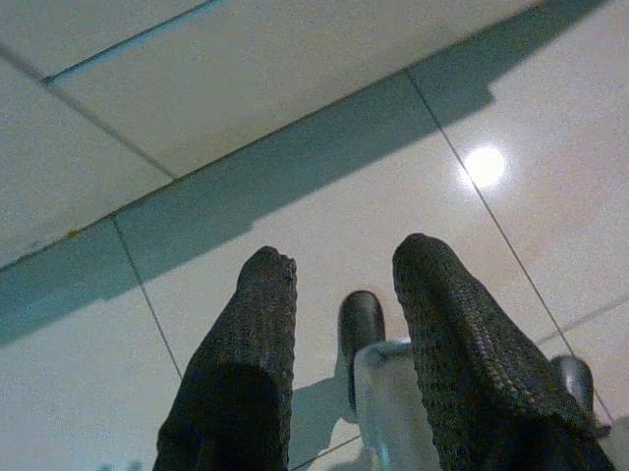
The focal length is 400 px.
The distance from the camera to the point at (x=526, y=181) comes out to 65.4 centimeters.
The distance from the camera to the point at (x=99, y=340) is 66.7 centimeters.
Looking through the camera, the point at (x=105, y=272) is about 68.0 centimeters away.
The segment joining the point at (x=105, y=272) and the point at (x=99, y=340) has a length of 11.5 centimeters.
